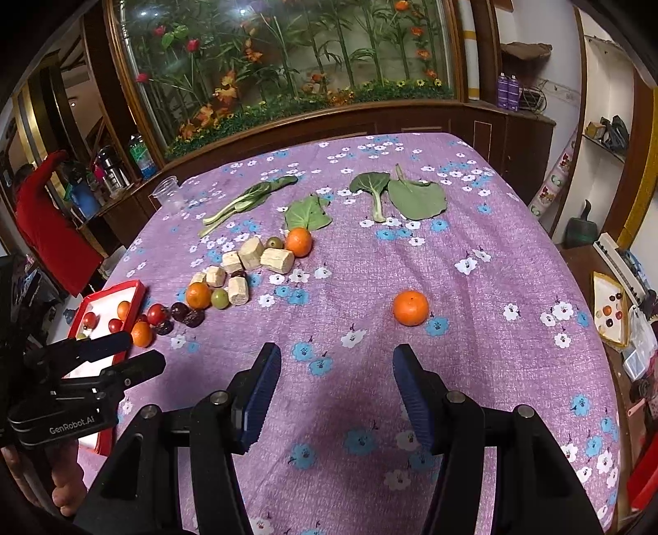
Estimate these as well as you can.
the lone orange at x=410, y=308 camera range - 22.4 cm.
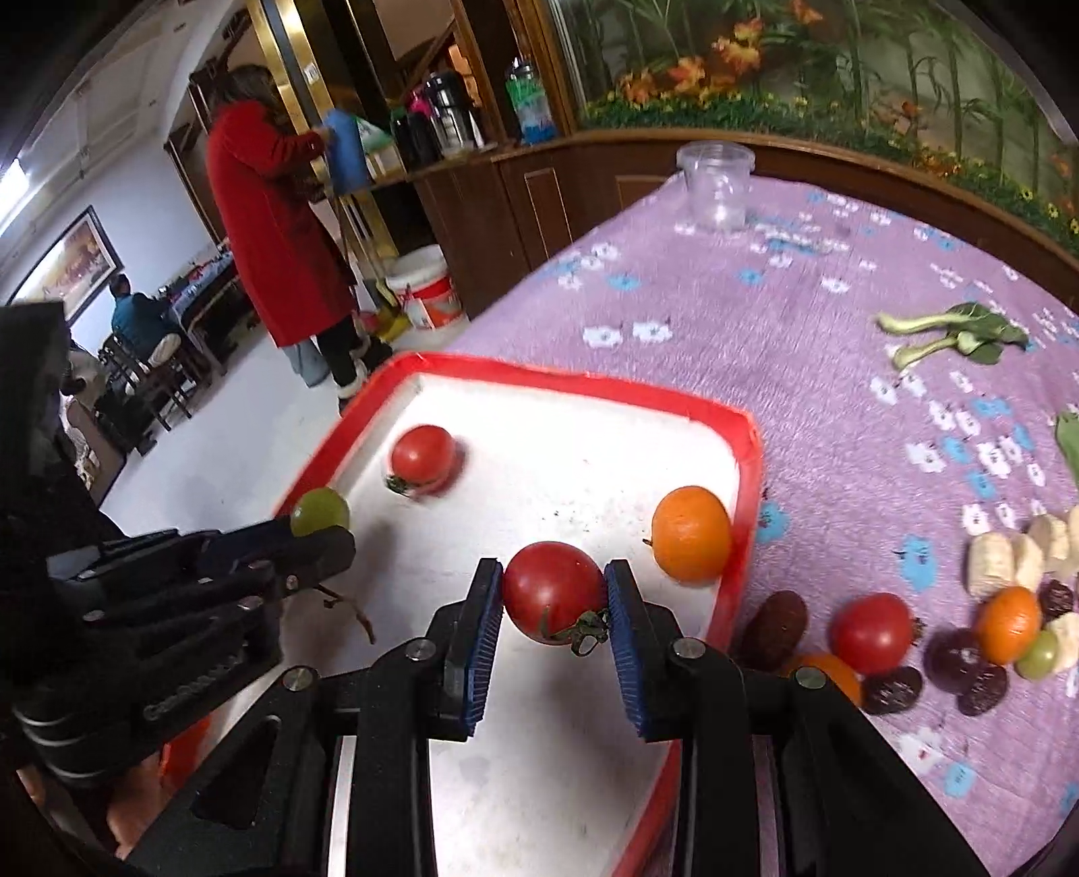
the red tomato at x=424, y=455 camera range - 18.5 cm.
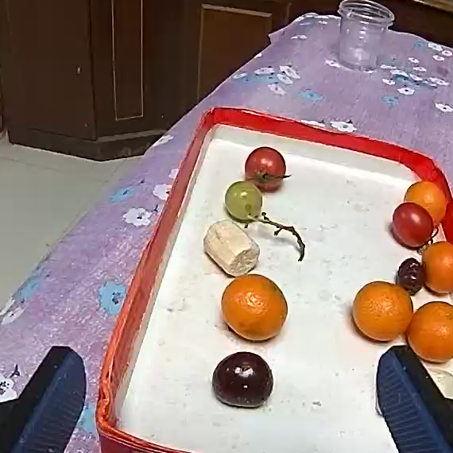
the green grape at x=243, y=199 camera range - 32.8 cm.
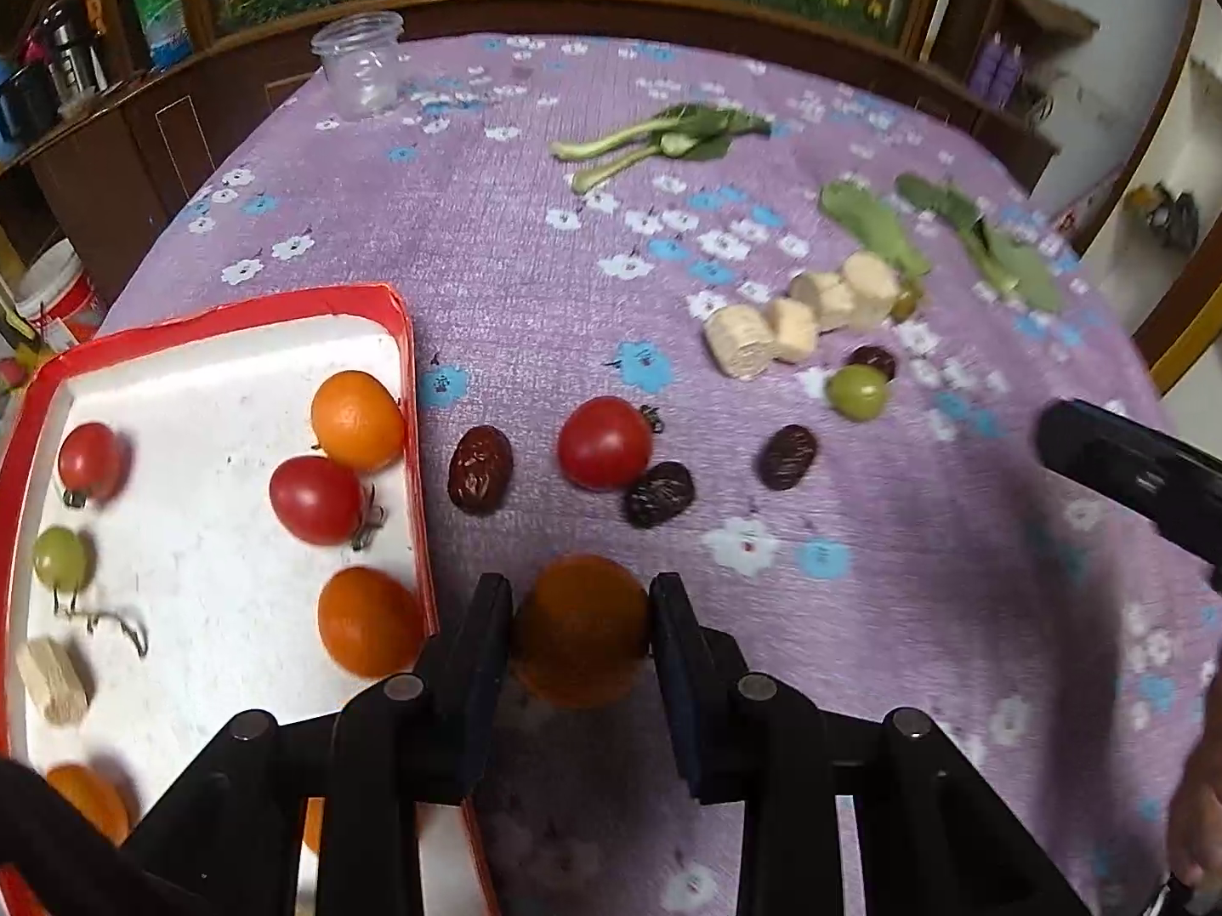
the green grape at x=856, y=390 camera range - 20.1 cm.
